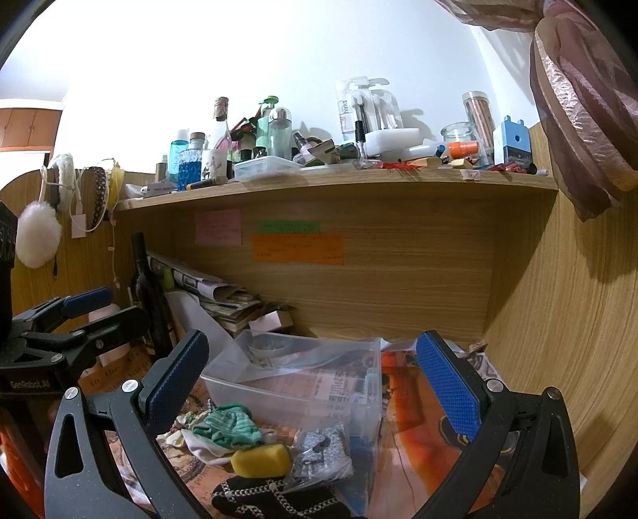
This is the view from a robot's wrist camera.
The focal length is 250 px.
Compare the spot at column 198, row 344 with the spot at column 402, row 271: which one is closer to the camera? the spot at column 198, row 344
Does the gap between the lens and the sponge @ column 261, row 459 exceed 10 centimetres? yes
Estimate the distance between the camera and the spot at column 292, row 443. Round it. Don't use digits. twenty-six centimetres
Please tell me the depth of the spot at column 386, row 431 as seen from the camera. Round it. Don't use digits. twenty-eight centimetres
Which is more close to camera, the spot at column 187, row 427 or the spot at column 441, row 77? the spot at column 187, row 427
I want to know how far the spot at column 187, row 317 is from the camera. Round it. Don't use digits. forty-four centimetres
how far the sponge @ column 261, row 459 from the spot at column 187, row 317
Round it. Don't use digits. thirty-four centimetres
